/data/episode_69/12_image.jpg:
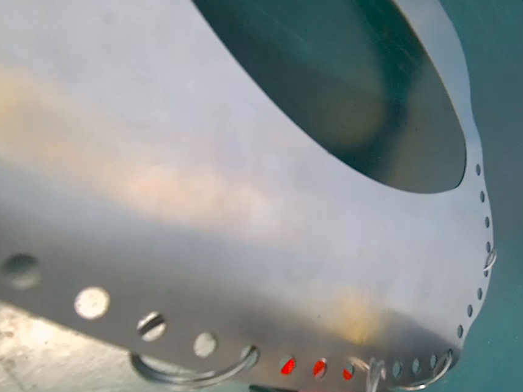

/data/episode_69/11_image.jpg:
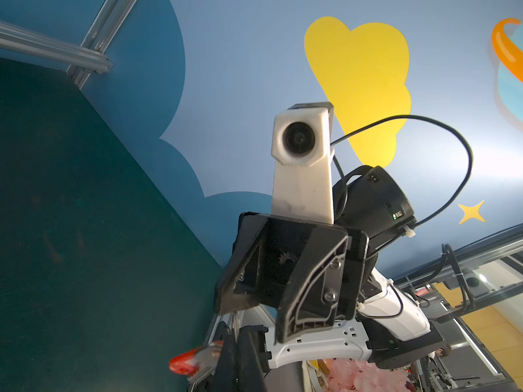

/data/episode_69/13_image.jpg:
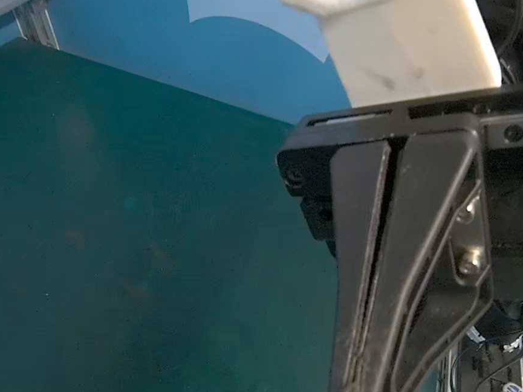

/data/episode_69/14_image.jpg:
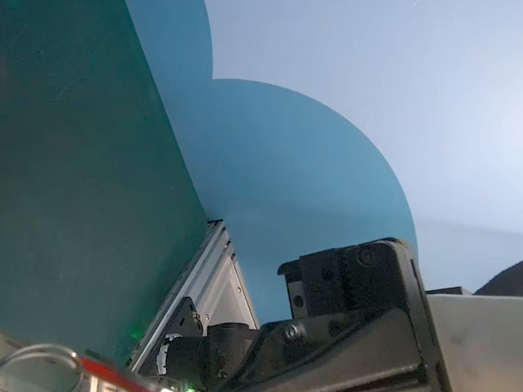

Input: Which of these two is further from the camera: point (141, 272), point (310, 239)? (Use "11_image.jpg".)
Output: point (141, 272)
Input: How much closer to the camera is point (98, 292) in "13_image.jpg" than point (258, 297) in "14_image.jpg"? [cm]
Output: 36.4 centimetres
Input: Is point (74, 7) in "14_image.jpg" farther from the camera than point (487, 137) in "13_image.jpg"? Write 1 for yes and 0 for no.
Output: 1
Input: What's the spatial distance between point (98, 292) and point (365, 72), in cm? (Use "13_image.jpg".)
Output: 39.7 centimetres
